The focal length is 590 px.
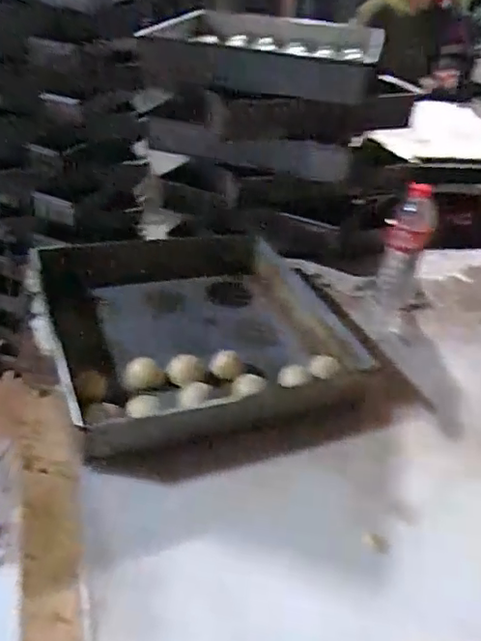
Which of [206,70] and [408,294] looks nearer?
[206,70]

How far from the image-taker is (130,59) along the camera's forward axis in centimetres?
119.4

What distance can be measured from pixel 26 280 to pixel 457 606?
2.602ft

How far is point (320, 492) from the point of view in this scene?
72.5 centimetres

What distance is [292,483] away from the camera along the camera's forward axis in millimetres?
730

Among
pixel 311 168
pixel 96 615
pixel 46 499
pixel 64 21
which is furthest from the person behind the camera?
pixel 64 21

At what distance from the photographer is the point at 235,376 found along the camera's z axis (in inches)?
33.02

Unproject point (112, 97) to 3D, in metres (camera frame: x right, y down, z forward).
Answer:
(-0.291, -0.508, 1.308)

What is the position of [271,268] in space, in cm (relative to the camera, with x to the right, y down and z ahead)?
(6.0, -10.0, 112.5)

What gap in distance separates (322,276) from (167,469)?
0.59 m

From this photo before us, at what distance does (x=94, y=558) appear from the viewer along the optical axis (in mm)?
615

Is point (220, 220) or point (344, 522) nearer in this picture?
point (344, 522)

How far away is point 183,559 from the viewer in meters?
0.63

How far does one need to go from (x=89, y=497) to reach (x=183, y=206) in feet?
2.60

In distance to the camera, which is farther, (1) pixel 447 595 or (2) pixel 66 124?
(2) pixel 66 124

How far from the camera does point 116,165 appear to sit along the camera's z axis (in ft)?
4.82

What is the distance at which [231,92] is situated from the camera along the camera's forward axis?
1.00 meters

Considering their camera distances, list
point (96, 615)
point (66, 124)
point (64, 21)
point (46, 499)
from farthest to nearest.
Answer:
point (66, 124) → point (64, 21) → point (46, 499) → point (96, 615)

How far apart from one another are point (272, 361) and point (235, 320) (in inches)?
4.50

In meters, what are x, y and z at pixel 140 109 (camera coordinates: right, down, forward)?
(-0.219, -0.462, 1.265)

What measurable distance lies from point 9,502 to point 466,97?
2.27m

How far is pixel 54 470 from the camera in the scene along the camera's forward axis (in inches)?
27.47

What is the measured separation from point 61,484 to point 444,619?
0.43 metres
